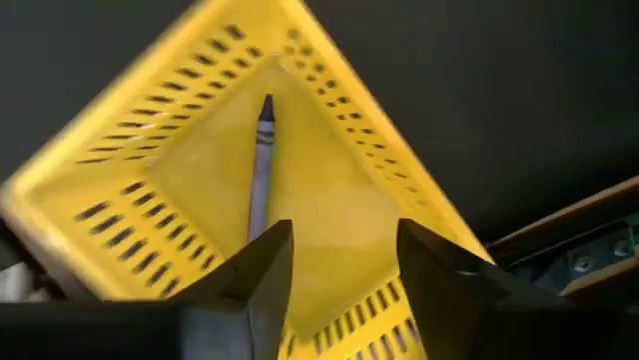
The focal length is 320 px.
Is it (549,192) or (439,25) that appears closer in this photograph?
(439,25)

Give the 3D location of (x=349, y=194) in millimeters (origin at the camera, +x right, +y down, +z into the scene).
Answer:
(18, 8, 175)

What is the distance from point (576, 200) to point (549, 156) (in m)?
0.032

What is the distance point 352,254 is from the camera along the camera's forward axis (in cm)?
18.5

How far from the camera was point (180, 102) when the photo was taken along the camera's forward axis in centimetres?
12.9

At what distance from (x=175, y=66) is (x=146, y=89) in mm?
12

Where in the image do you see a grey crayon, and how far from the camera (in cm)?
[262, 159], 15.9 cm

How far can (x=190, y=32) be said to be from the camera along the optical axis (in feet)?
0.317

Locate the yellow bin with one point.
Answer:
(200,190)

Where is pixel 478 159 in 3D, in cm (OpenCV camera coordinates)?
(8.7, -1.1, 17.4)

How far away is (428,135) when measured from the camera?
0.557ft

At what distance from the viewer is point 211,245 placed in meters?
0.178

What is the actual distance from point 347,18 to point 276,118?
0.058 metres

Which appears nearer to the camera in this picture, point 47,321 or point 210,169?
point 47,321

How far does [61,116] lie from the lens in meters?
0.161

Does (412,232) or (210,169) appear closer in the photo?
(412,232)

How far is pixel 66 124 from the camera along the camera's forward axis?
0.163 m

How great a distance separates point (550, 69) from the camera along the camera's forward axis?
0.161 metres

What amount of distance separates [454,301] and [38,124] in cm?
20.1
